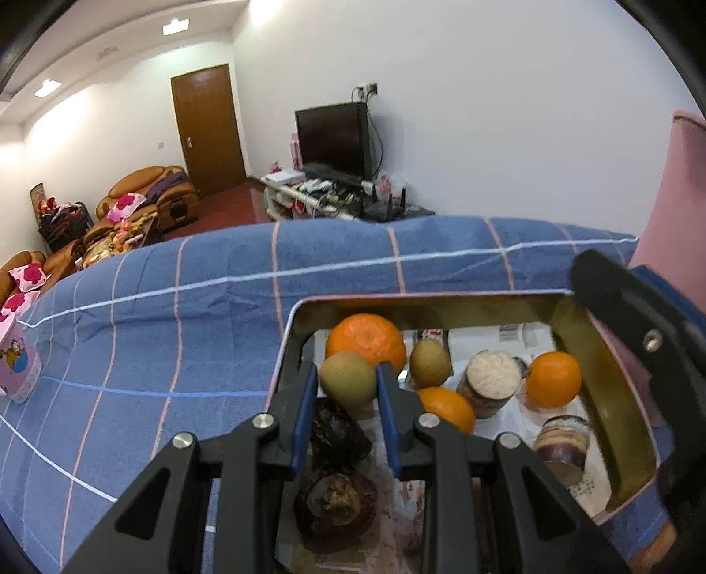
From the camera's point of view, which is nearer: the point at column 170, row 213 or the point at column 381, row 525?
the point at column 381, row 525

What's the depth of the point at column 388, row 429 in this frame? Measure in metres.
0.08m

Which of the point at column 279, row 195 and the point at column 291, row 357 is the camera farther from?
the point at column 279, row 195

